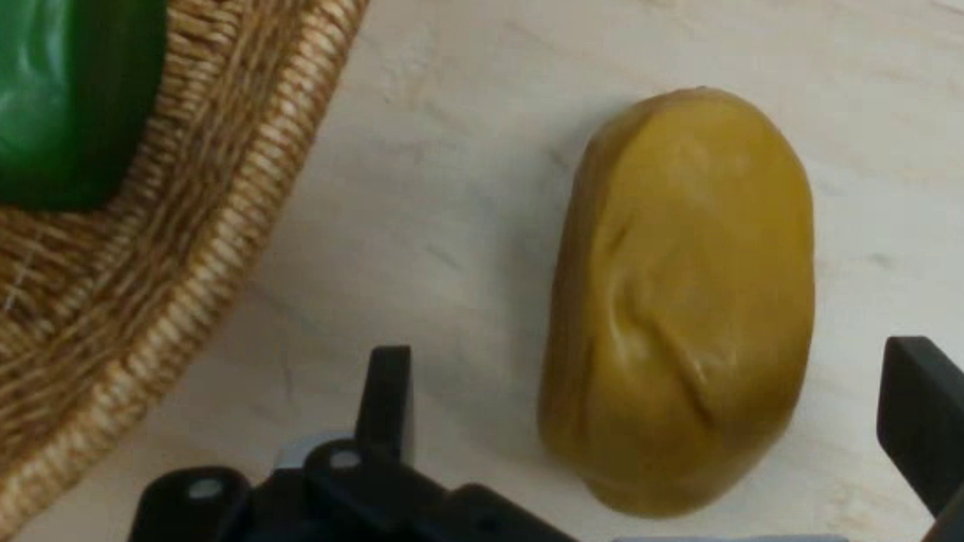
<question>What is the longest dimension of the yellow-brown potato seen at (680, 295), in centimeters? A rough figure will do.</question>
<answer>10 centimeters, roughly.</answer>
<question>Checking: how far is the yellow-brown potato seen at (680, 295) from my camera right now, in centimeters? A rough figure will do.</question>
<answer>Close to 22 centimeters.</answer>
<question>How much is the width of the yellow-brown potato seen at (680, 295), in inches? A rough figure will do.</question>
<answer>Just about 2 inches.</answer>
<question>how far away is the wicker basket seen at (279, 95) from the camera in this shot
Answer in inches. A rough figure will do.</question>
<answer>Looks like 8 inches.</answer>
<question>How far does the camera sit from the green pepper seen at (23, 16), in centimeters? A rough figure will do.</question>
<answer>Depth: 21 centimeters.</answer>
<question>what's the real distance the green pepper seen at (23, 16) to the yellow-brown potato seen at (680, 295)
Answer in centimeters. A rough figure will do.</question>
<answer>roughly 14 centimeters</answer>
